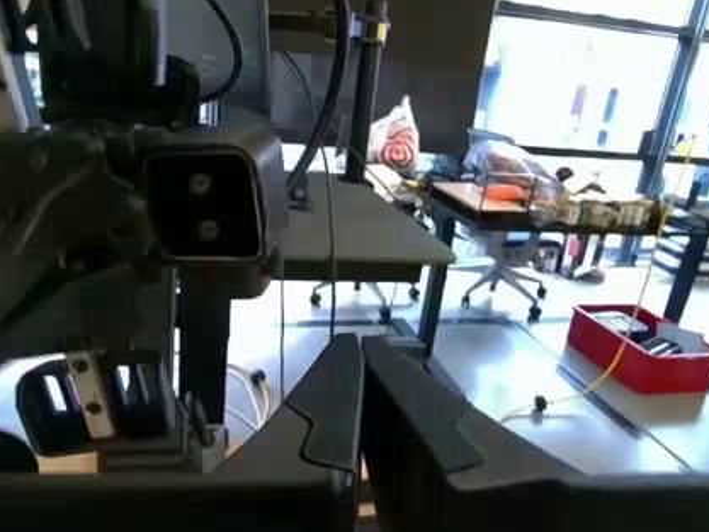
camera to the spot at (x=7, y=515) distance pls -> 0.033 m.
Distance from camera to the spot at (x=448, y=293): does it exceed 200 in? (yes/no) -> No.
